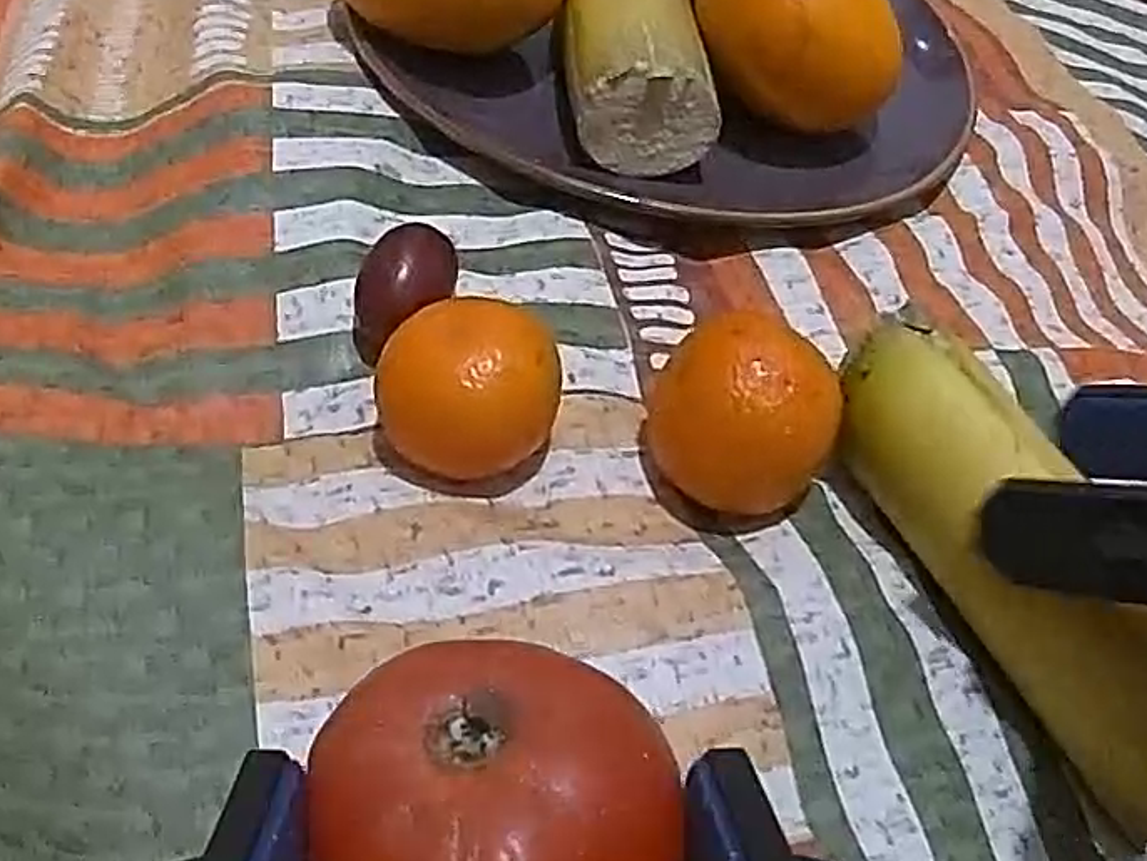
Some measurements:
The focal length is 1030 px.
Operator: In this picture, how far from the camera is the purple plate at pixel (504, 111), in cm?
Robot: 25.7 cm.
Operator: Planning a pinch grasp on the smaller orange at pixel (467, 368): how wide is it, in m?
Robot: 0.033 m.
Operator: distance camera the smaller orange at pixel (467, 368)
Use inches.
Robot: 7.0 in.
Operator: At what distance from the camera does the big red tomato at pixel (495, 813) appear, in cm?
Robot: 10.5 cm.
